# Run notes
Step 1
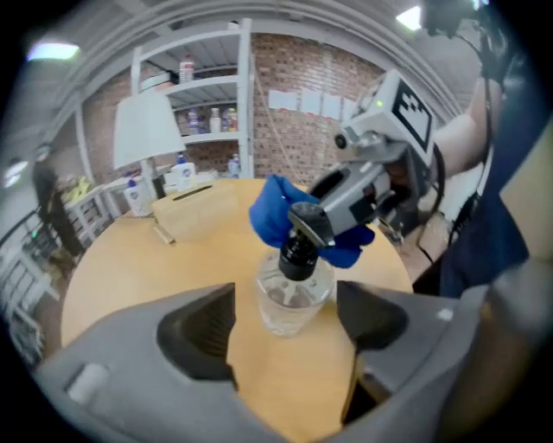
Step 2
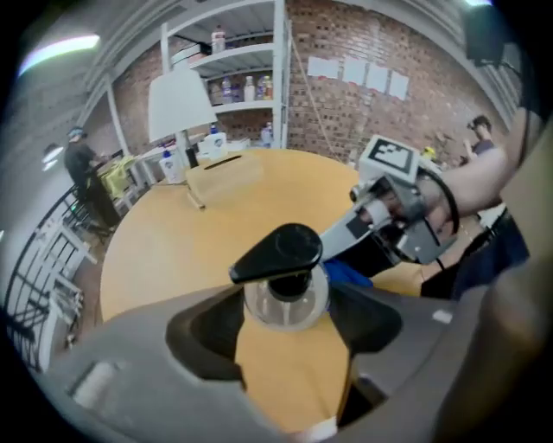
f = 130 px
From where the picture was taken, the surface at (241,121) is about 128.4 centimeters away.
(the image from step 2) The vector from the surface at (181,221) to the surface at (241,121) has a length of 154.5 centimeters.
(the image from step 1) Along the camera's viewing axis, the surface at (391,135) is 9.3 centimeters out.
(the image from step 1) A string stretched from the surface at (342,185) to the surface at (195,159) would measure 180.0 centimeters.
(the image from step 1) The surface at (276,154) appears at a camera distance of 145.0 centimeters.
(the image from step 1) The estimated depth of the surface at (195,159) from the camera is 133.0 centimeters.
